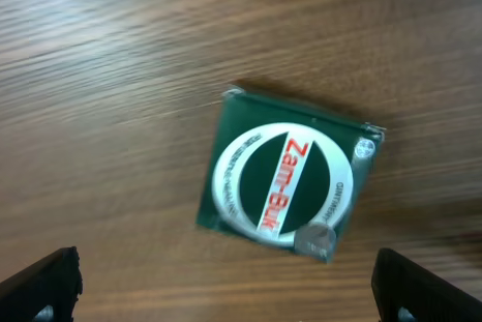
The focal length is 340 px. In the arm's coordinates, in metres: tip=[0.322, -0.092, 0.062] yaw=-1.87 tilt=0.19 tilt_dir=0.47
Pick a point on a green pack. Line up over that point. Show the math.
Green pack: pixel (293, 156)
Going straight down, the gripper lands at: (241, 191)
Error right in the picture: about 0.020 m
Error up in the picture: about 0.016 m
Picture right, in the arm's axes = (cos(yaw), sin(yaw)) = (cos(-1.87), sin(-1.87)) = (-0.295, -0.956)
Picture up, in the arm's axes = (-sin(yaw), cos(yaw)) = (0.956, -0.295)
Move = error right * picture right + error up * picture up = 0.020 * (-0.295, -0.956) + 0.016 * (0.956, -0.295) = (0.009, -0.024) m
Goal = tip + move = (0.322, -0.092) + (0.009, -0.024) = (0.331, -0.116) m
Length of the move = sqrt(0.009^2 + (-0.024)^2) = 0.026 m
Lined up already (within 0.02 m)? 0.026 >= 0.02, so no
